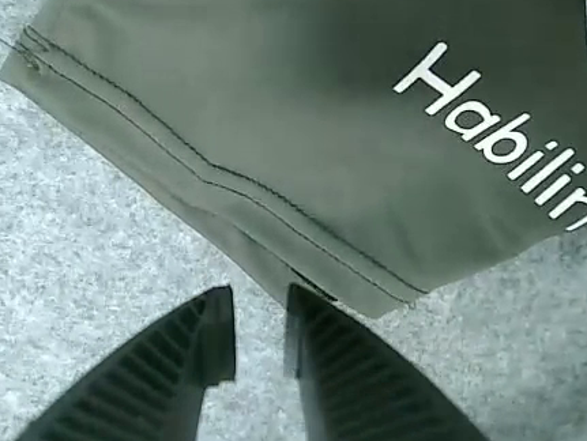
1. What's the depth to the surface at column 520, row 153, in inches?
I'd estimate 8.1 in.
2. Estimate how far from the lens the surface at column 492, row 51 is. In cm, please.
I'd estimate 19.3 cm.
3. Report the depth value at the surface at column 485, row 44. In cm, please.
Roughly 19.2 cm from the viewpoint.
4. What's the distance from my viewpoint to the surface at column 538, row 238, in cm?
The depth is 22.0 cm.
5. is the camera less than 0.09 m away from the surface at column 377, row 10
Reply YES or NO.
NO
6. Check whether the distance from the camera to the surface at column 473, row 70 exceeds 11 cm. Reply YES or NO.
YES
